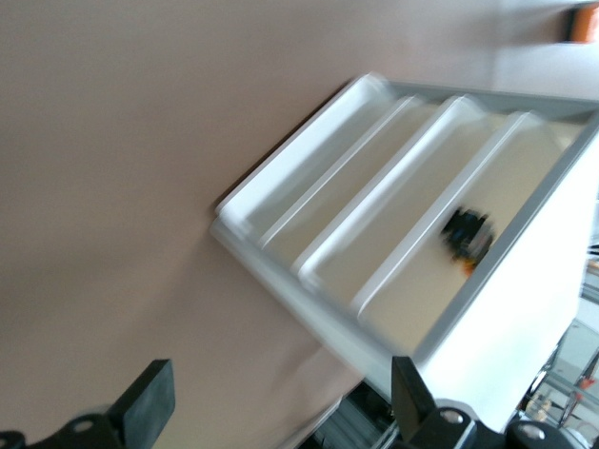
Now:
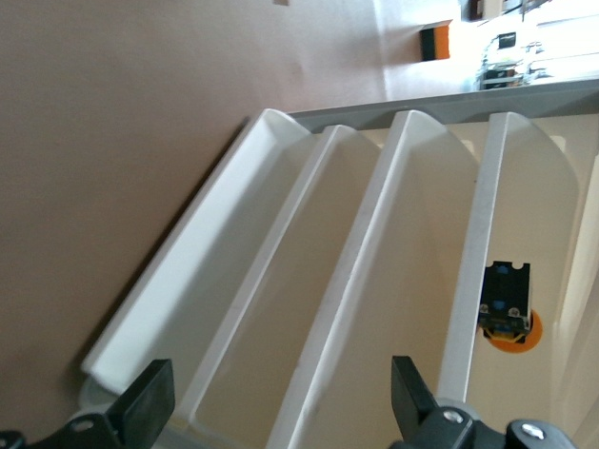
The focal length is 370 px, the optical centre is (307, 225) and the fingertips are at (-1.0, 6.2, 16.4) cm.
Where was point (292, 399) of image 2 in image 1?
[313, 245]
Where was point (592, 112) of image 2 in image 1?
[587, 125]
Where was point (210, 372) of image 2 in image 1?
[280, 226]
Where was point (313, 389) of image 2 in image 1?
[327, 246]
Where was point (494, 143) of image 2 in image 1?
[505, 132]
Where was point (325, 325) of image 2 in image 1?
[342, 217]
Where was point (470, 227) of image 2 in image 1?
[450, 185]
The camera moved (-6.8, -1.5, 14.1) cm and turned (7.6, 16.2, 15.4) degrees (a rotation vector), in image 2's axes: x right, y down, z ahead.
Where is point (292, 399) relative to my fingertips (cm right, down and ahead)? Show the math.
In image 1: (313, 245)
Lens distortion: small
With the camera's turn undone = (313, 245) rotated by (-7.6, -16.2, -15.4) degrees = (219, 308)
Disparity in y = 308 - 399 = -91 px
Pixels from centre = 308 - 225 = 83 px
Depth = (focal length * move down - pixels from centre * move ahead) / disparity = (370 * (-1.5) - 83 * 14.1) / (-91) = (-555 - 1170.3) / (-91) = -1725.3 / (-91) = 19.0 cm
Right of the camera = (x - centre x) * depth / focal length = (292 - 307) * 19.0 / 370 = -0.8 cm
Down from the camera = (y - centre y) * depth / focal length = (399 - 225) * 19.0 / 370 = 8.9 cm
Offset = (right, down, depth) - fingertips = (-0.8, 8.9, 19.0) - (-1.0, 6.2, 16.4) = (0.2, 2.7, 2.6) cm
Is that point where the fingertips would close? no
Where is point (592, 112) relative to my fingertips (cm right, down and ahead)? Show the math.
In image 1: (587, 125)
Lens distortion: small
With the camera's turn undone = (587, 125) rotated by (-7.6, -16.2, -15.4) degrees = (420, 140)
Disparity in x = 420 - 592 = -172 px
Pixels from centre = 420 - 307 = 113 px
Depth = (focal length * move right - pixels from centre * move ahead) / disparity = (370 * (-6.8) - 113 * 14.1) / (-172) = (-2516 - 1593.3) / (-172) = -4109.3 / (-172) = 23.9 cm
Right of the camera ≈ 18.6 cm
Down from the camera ≈ -7.4 cm
Offset = (right, down, depth) - fingertips = (18.6, -7.4, 23.9) - (-1.0, 6.2, 16.4) = (19.6, -13.6, 7.5) cm
Is that point where the fingertips would close? no
